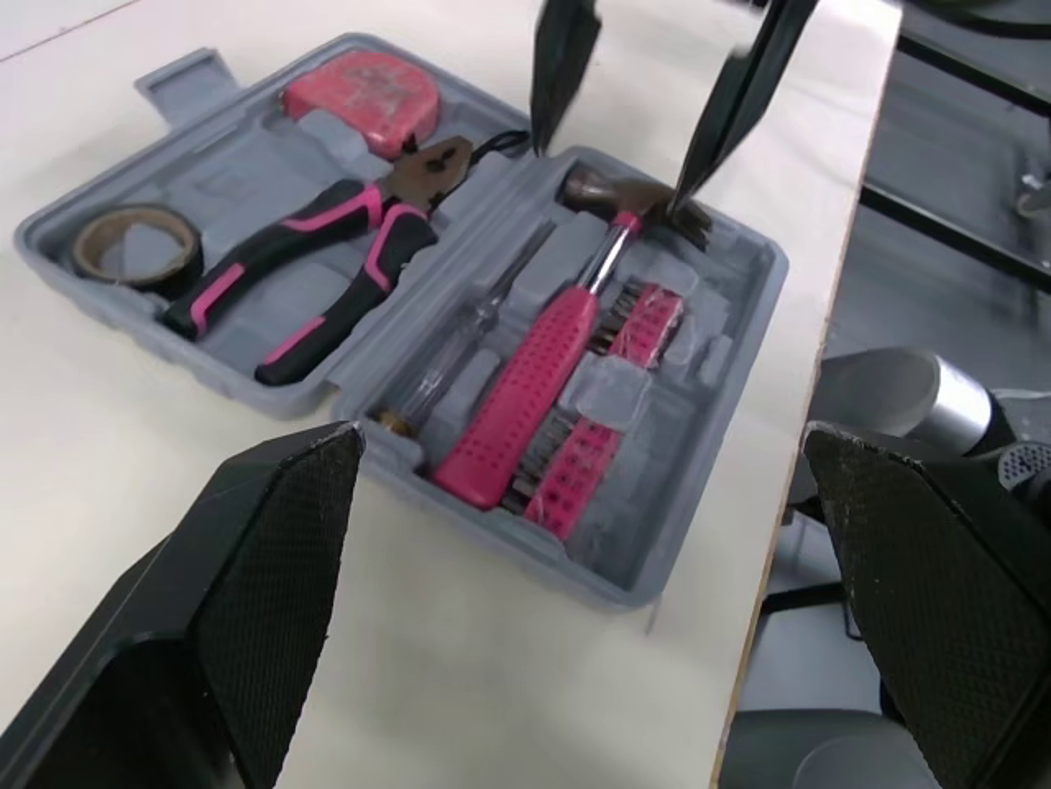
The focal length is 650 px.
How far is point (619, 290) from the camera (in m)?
0.28
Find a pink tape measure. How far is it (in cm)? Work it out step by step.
Pixel: (365, 117)
Opposite edges: (310, 72), (435, 127)
Apparent size = sqrt((435 - 310)**2 + (127 - 72)**2) = 137 px
Real size ~ 6.3 cm
Distance = focal length * real size / apparent size = 650 * 6.3 / 137 = 29.9 cm
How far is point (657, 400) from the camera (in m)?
0.25
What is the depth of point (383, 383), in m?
0.22
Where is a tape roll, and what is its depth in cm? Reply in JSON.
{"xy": [133, 245], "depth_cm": 23.6}
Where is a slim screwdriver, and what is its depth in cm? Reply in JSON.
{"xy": [477, 329], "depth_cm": 24.8}
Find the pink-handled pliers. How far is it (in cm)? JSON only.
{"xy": [340, 313], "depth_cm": 23.3}
